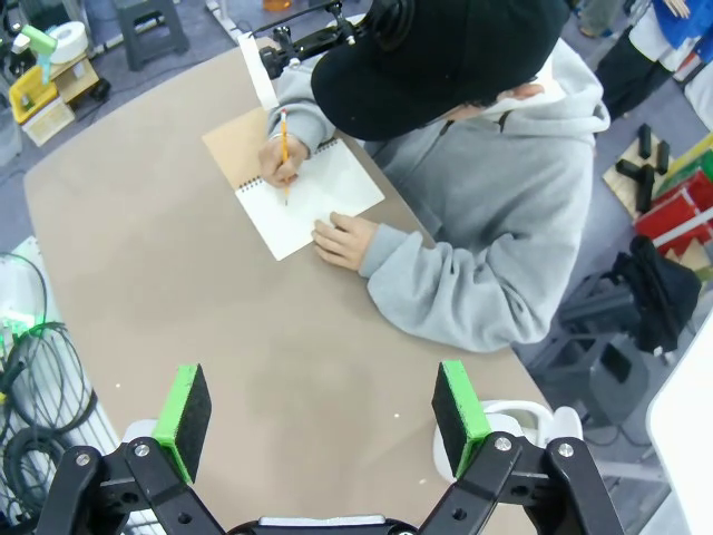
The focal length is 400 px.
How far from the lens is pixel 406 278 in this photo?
0.57 meters

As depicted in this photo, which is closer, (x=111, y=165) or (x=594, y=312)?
(x=111, y=165)

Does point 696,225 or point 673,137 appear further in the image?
point 673,137

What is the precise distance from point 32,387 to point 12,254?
302mm

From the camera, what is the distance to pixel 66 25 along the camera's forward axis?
1.29 meters

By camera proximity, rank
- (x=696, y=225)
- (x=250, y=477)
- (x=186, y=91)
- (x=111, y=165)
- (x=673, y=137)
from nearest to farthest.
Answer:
(x=250, y=477) < (x=111, y=165) < (x=186, y=91) < (x=696, y=225) < (x=673, y=137)

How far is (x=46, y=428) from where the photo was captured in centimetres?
59.4

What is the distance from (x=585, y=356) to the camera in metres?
1.23

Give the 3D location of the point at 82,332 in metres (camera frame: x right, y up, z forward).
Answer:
(-0.444, -0.092, 0.546)

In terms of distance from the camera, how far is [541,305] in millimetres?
562

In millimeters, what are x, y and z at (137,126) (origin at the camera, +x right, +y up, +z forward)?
(-420, 285, 660)

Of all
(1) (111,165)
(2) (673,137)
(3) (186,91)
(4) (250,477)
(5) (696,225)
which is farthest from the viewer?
(2) (673,137)

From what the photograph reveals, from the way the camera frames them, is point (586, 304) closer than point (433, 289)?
No

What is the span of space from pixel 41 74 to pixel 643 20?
276.9 centimetres

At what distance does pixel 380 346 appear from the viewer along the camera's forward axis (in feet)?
1.97

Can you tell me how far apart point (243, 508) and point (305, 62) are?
2.424 ft

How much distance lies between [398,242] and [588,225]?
1680mm

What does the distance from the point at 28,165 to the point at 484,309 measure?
217.0cm

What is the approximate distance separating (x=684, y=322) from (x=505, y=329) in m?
1.13

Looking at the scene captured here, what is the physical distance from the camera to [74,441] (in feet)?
2.00

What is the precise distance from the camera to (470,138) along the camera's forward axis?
56.2 cm

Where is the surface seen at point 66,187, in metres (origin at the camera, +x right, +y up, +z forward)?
(-0.546, 0.165, 0.608)

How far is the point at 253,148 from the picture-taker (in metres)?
0.67
